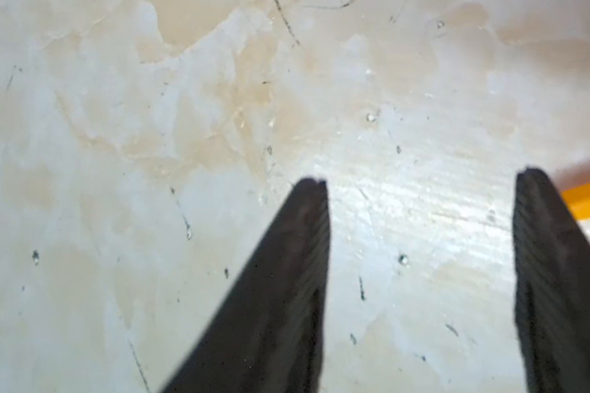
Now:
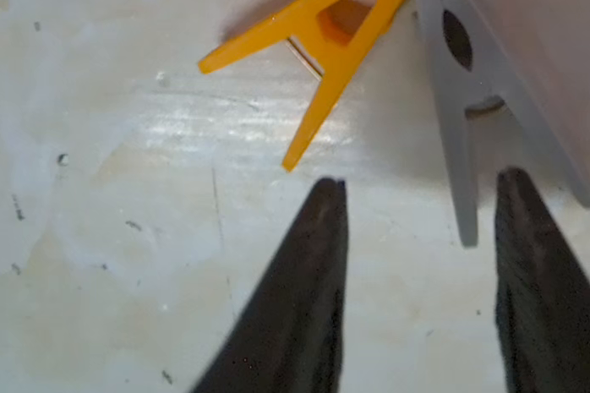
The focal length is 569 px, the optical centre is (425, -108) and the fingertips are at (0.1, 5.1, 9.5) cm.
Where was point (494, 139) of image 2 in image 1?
out of view
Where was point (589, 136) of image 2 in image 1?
out of view
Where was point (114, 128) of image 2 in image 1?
[447, 245]
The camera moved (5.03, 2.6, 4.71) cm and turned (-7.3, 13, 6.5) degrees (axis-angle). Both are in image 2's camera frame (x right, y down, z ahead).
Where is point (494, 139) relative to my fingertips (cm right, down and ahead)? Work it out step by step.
Match in image 1: out of view, so can't triangulate
Depth by eye ≈ 12.7 cm
Right of the camera ≈ 1.5 cm
Down from the camera ≈ 5.1 cm
Offset = (right, down, depth) - fingertips = (1.5, 5.1, 12.7) - (0.1, 5.1, 9.5) = (1.4, 0.0, 3.2) cm
If I closed now, would that point be between the fingertips? no
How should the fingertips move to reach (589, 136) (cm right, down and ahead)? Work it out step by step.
Match in image 1: out of view, so can't triangulate
Depth by eye ≈ 12.5 cm
Right of the camera ≈ 3.6 cm
Down from the camera ≈ 5.0 cm
Offset = (right, down, depth) - fingertips = (3.6, 5.0, 12.5) - (0.1, 5.1, 9.5) = (3.5, -0.1, 3.0) cm
If I closed now, would that point be between the fingertips? no
